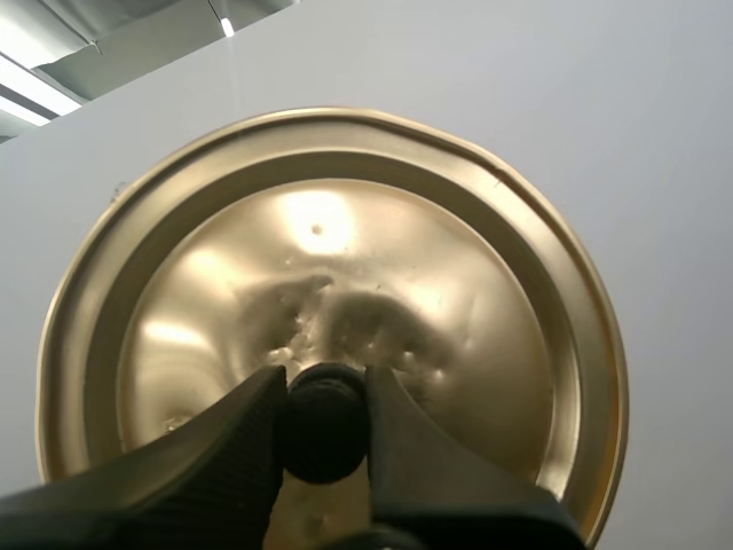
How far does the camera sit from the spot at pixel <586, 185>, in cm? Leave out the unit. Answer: 30.5
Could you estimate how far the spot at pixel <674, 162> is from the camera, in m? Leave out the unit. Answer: 0.305
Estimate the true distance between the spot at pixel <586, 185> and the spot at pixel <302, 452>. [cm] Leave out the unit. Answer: 27.2
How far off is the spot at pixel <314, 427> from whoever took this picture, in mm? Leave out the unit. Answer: 118
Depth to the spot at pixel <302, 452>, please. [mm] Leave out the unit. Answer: 119
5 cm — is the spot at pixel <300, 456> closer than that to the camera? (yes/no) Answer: no
